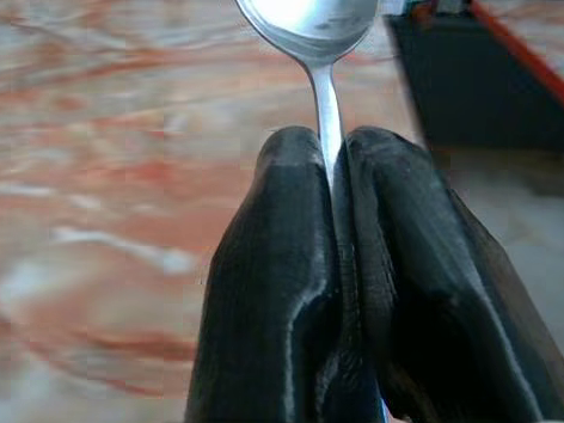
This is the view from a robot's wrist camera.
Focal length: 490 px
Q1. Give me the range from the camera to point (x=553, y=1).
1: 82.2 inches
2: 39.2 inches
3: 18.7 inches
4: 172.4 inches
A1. 2

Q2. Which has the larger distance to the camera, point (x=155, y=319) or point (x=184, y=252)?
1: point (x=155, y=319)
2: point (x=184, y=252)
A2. 2

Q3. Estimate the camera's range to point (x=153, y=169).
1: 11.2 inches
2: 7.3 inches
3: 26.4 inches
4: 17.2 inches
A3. 1

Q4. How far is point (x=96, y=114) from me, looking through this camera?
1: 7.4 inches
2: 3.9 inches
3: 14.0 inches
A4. 3

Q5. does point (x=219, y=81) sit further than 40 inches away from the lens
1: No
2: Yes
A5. 1

